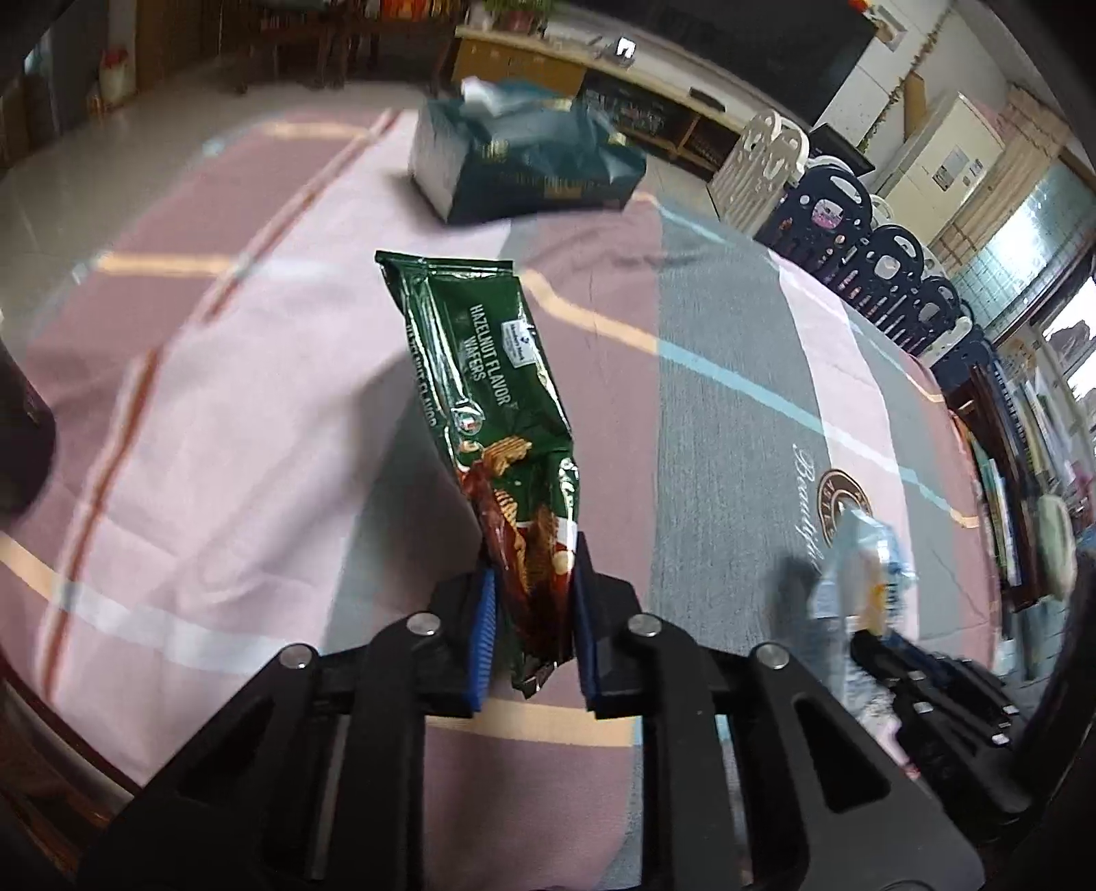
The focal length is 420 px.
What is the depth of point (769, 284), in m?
0.35
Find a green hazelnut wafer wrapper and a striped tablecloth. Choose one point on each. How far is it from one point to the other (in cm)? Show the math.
Green hazelnut wafer wrapper: at (480, 371), depth ≈ 12.3 cm
Striped tablecloth: at (206, 425), depth ≈ 14.2 cm
Difference across the image ≈ 12.5 cm
Depth difference = 14.2 - 12.3 = 1.9 cm
Distance = √(difference across the image² + depth difference²) = √(12.5² + 1.9²) = 12.6 cm
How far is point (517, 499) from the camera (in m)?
0.11
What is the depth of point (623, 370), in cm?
22.5
